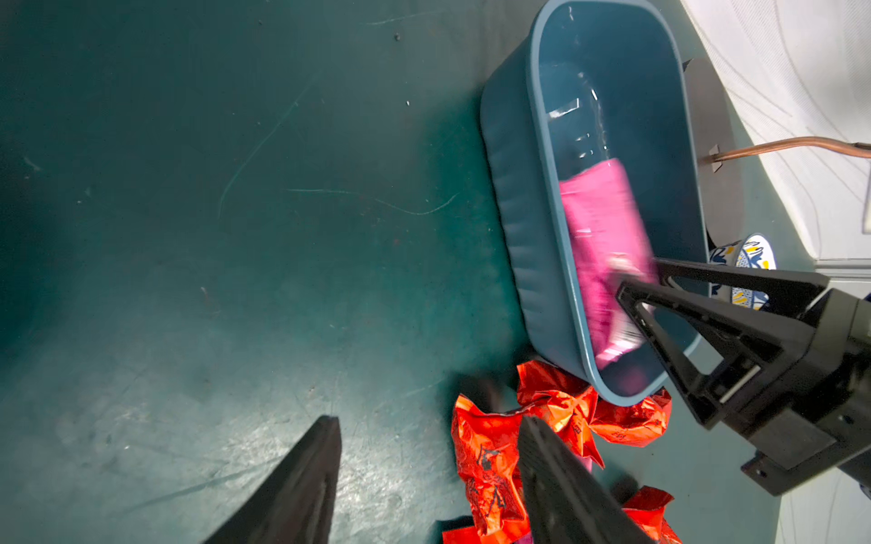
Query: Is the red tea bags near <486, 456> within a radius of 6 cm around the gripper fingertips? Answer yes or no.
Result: No
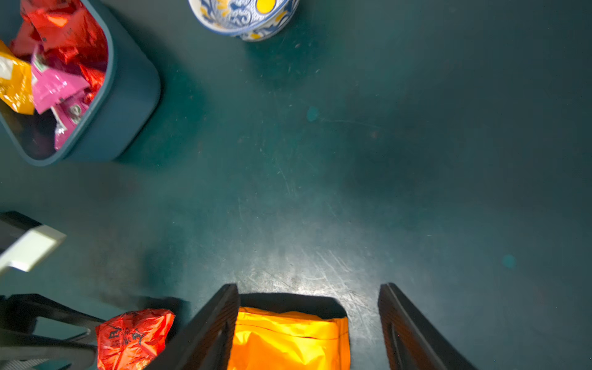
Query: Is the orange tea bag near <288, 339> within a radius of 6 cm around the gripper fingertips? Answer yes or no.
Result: No
